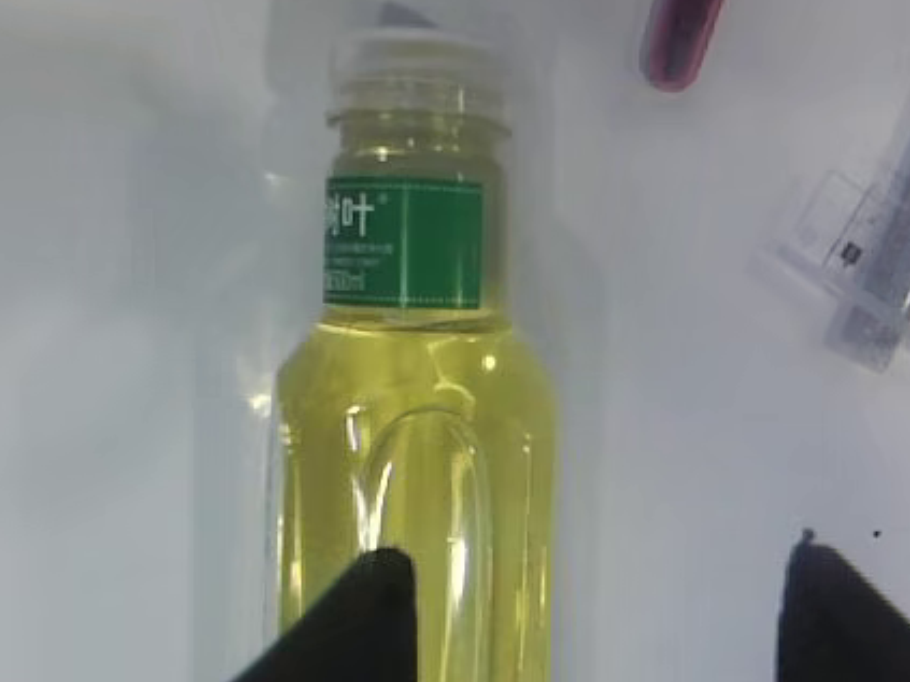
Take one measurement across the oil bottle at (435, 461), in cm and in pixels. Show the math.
Actual size ≈ 6.3 cm
Edge pixels: (276, 461), (553, 461)
Apparent size = 553 - 276 = 277 px
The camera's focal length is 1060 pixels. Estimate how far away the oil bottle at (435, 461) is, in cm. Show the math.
Depth = focal length * actual size / apparent size = 1060 * 6.3 / 277 = 24.1 cm
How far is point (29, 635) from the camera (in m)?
0.252
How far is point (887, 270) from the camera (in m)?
0.295
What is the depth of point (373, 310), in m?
0.220
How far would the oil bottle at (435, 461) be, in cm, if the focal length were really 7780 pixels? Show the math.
Depth = focal length * actual size / apparent size = 7780 * 6.3 / 277 = 176.9 cm
